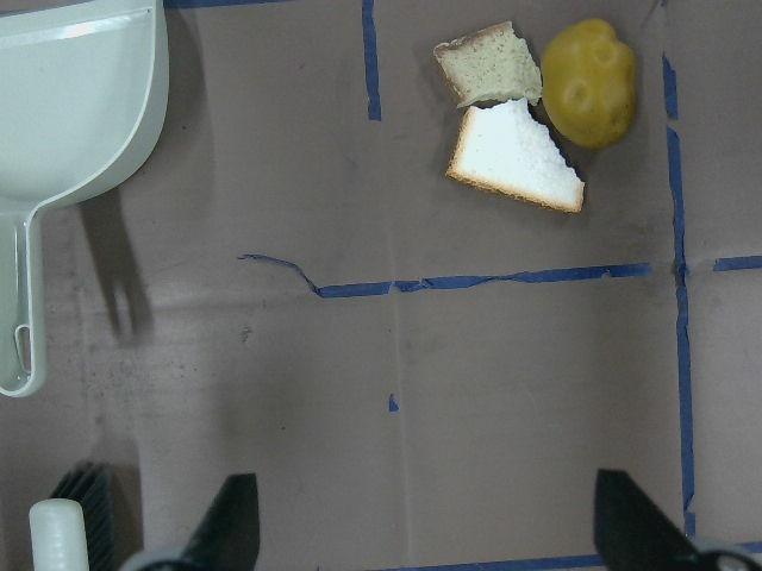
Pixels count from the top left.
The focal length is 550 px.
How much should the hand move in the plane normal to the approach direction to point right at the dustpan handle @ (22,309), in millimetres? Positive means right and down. (-259, -17)
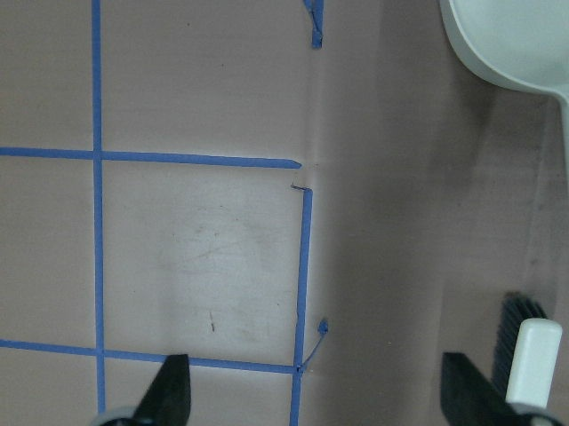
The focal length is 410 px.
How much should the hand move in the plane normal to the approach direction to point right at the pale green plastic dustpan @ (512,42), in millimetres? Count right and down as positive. (+212, -201)
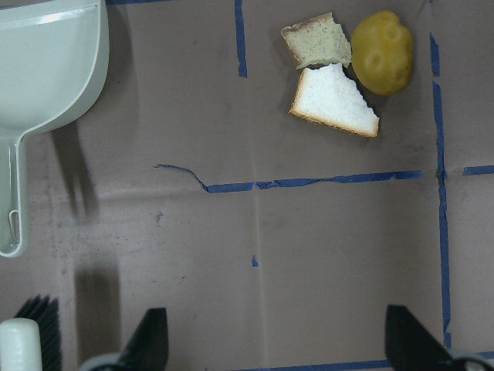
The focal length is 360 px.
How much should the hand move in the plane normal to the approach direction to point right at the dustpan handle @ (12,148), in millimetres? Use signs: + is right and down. (-264, -72)
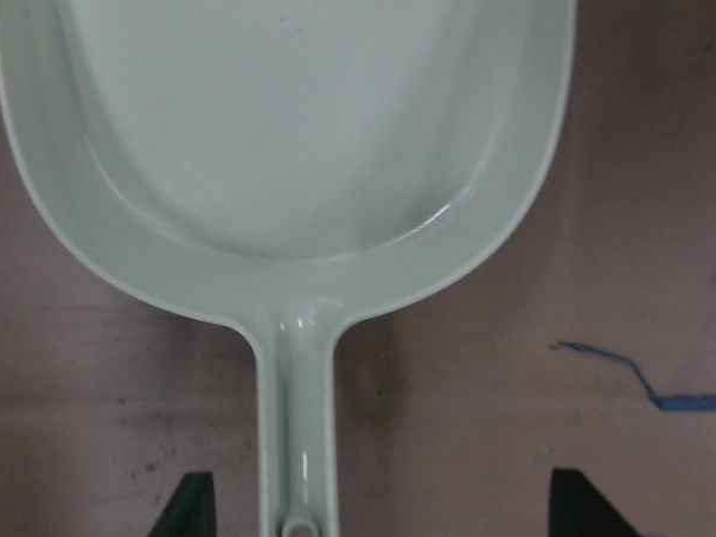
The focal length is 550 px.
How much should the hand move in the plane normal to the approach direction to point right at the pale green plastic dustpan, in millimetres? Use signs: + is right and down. (-39, -99)
